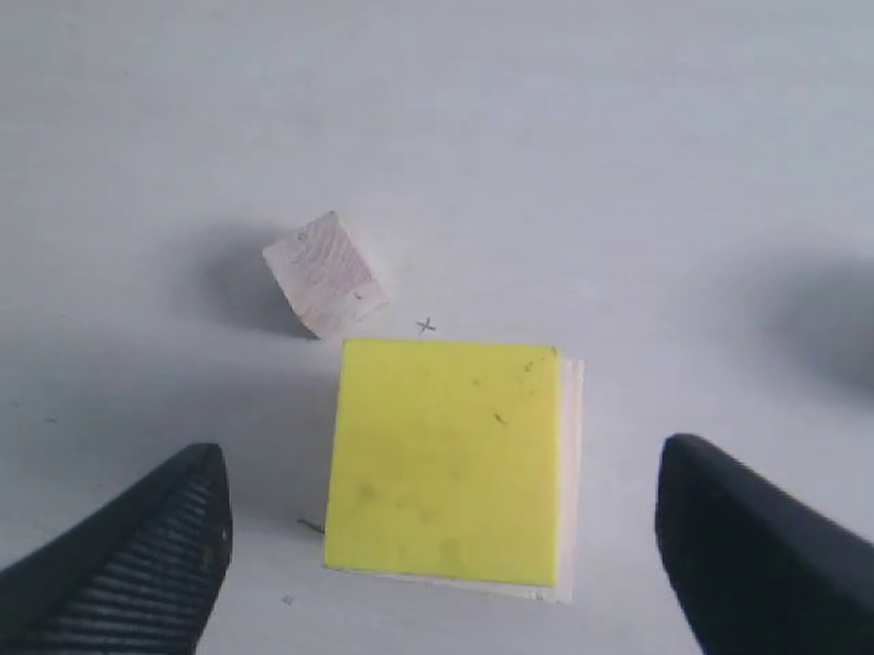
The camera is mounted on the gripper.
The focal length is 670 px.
From the wrist camera, does the medium pale bare-wood cube at pixel (332, 289) show up left or right of the gripper? Answer in a sentence. To center on the medium pale bare-wood cube at pixel (332, 289), the arm must translate left.
Along the approach axis only, how far from the fingertips to the medium pale bare-wood cube at pixel (332, 289)? Answer in a sentence. Looking down the gripper's axis, the fingertips are behind the medium pale bare-wood cube at pixel (332, 289) by 0.182 m.
